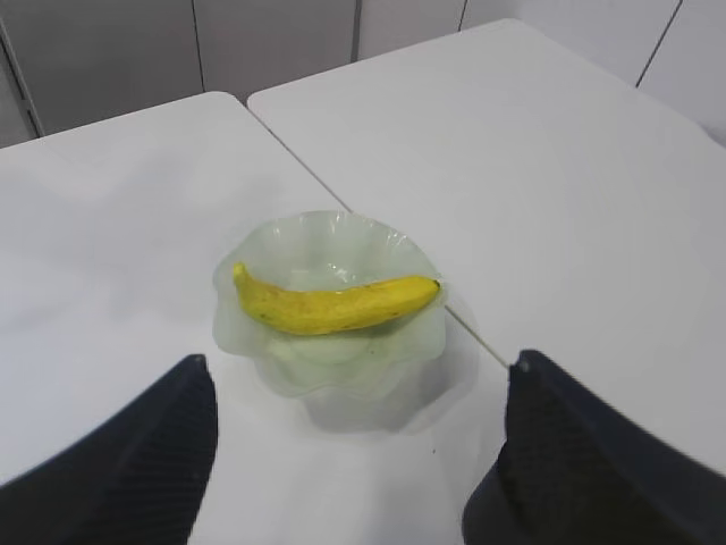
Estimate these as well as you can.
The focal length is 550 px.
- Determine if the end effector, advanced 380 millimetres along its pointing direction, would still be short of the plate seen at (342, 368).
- No
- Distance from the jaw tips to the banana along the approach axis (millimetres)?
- 330 millimetres
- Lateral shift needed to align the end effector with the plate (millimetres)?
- 11 millimetres to the left
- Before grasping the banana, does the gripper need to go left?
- Yes
